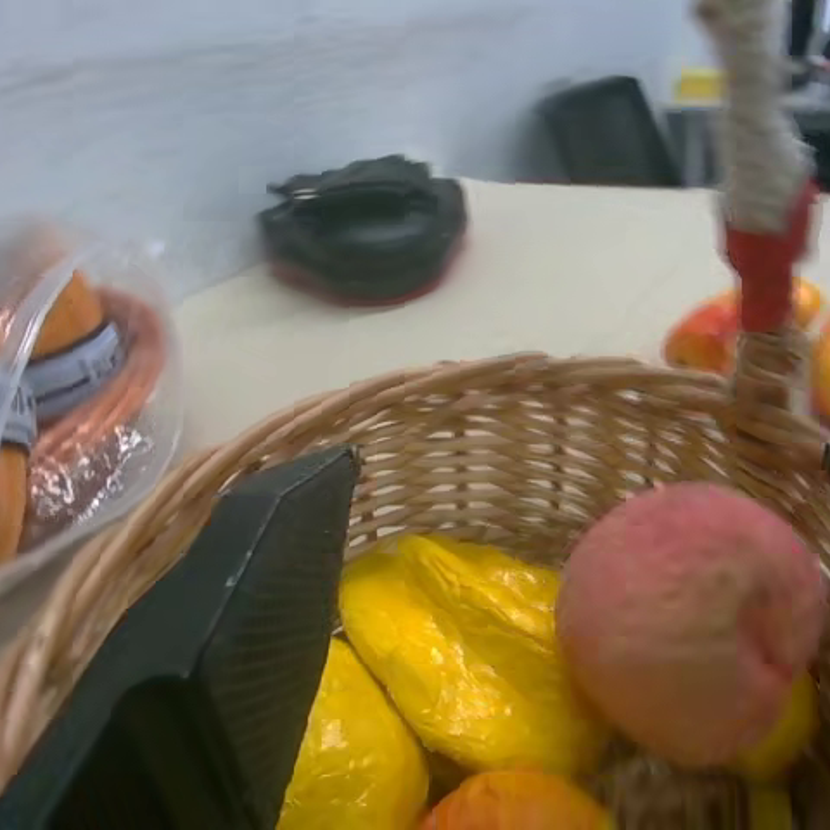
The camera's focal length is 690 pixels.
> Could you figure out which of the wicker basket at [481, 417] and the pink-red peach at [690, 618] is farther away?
the wicker basket
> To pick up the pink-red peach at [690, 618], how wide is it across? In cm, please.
approx. 6.2 centimeters
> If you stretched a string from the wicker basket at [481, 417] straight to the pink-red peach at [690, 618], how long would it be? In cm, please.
approx. 10.5 centimeters
